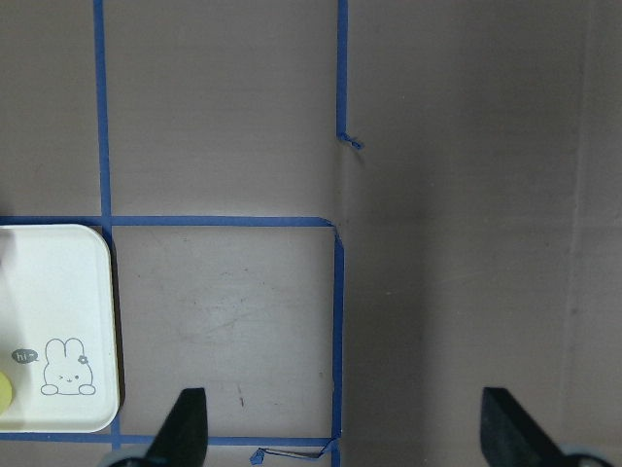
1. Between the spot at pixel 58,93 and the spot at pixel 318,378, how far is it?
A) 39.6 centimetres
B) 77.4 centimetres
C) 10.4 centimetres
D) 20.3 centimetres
A
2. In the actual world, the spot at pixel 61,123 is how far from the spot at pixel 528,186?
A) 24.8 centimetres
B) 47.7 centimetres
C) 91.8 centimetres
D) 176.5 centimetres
B
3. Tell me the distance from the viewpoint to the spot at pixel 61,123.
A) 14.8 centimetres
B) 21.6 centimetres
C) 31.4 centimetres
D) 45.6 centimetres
D
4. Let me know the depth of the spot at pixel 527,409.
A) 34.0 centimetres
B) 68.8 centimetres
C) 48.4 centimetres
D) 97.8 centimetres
C
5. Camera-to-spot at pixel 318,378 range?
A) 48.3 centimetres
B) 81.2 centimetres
A
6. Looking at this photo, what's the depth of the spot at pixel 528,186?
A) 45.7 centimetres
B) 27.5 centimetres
A
